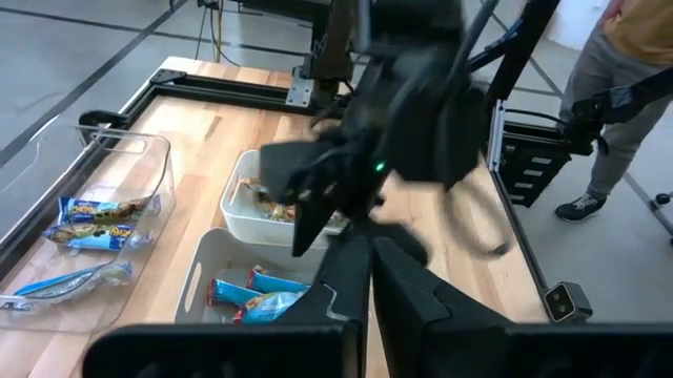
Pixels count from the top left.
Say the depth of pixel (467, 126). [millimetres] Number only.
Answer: 191
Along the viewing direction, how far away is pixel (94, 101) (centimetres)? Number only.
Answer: 208.6
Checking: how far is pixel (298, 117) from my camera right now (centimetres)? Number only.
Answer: 74.6
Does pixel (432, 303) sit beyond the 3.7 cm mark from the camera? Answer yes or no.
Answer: yes
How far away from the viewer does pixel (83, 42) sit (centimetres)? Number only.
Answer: 252.5
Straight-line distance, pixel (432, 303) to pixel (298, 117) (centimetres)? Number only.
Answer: 71.4
